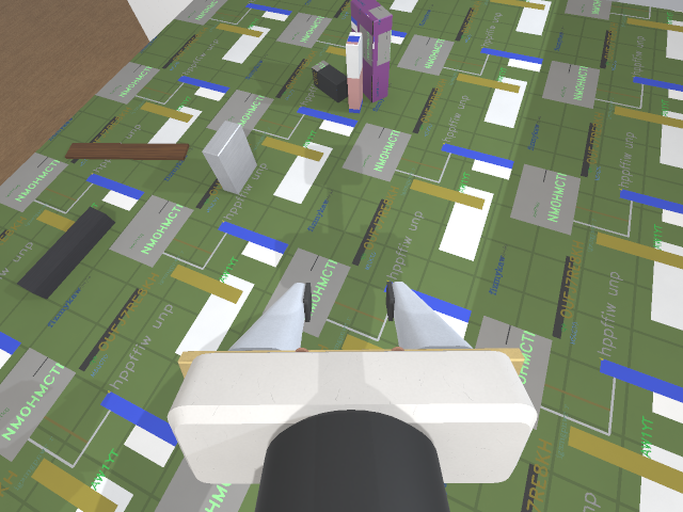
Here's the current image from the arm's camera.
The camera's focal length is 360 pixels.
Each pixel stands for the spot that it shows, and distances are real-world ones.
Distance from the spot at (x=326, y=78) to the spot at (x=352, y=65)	6.6 centimetres
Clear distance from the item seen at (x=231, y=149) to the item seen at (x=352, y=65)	14.2 centimetres
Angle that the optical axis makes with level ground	63°
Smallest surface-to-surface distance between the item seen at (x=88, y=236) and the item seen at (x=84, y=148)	8.6 centimetres
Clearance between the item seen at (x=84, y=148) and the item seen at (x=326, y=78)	19.0 centimetres
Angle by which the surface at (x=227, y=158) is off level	90°
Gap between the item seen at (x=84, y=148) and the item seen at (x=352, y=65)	21.3 centimetres
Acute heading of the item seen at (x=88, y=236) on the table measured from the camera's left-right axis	63°
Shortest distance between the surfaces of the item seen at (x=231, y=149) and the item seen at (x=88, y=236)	12.9 centimetres
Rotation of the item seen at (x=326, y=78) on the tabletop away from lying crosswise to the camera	49°
